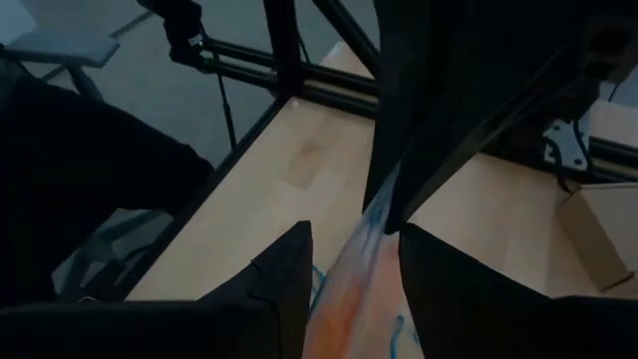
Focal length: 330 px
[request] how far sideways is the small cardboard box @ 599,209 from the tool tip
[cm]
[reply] 28.9 cm right
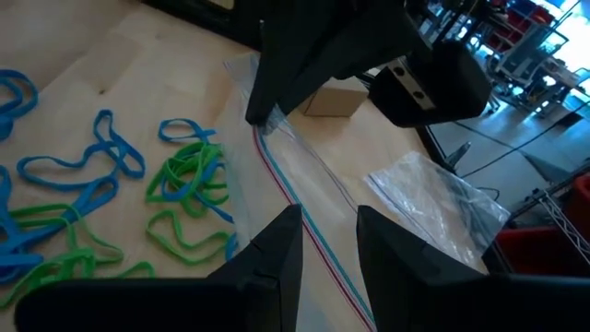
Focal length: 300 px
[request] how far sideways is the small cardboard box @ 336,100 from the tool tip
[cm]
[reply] 4.6 cm right
